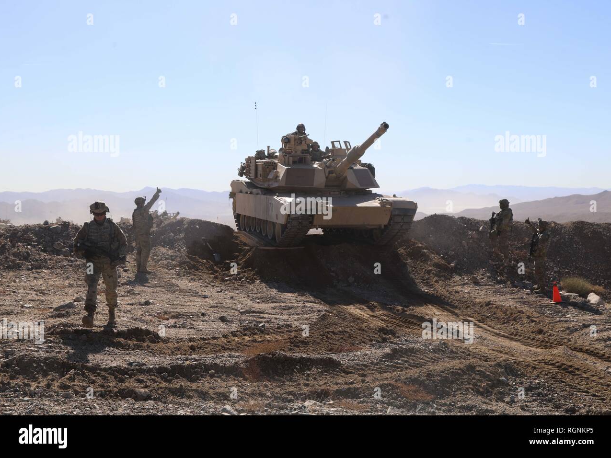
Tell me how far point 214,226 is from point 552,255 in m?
10.1

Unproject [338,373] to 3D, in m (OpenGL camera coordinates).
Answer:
(0.42, -1.85, -7.84)

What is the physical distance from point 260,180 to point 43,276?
690cm

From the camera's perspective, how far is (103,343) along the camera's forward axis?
8.23 metres

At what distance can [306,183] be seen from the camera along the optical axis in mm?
16703

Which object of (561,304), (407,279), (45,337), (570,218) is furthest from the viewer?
(570,218)

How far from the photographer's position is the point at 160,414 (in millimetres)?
6052

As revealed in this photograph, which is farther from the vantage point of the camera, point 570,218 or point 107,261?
point 570,218

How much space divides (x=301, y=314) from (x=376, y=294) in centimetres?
301

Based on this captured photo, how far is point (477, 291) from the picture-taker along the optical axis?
568 inches

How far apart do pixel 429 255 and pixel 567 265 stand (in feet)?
12.1

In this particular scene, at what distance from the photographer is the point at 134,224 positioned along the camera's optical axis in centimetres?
1465

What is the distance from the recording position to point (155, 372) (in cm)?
731

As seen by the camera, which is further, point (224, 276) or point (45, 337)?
point (224, 276)

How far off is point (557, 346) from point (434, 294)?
169 inches

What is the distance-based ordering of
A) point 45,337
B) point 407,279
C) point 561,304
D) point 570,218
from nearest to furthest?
point 45,337 < point 561,304 < point 407,279 < point 570,218

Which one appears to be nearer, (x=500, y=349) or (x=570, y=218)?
(x=500, y=349)

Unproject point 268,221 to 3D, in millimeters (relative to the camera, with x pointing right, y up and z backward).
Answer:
(-1055, 213, -17564)

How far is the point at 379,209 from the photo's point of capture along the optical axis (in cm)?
1552

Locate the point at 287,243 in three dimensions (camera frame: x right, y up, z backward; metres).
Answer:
(-0.46, -0.36, -15.86)

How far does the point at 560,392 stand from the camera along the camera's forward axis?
24.7 feet

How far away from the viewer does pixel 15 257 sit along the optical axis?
14789mm

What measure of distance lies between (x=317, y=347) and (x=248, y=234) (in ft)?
34.9
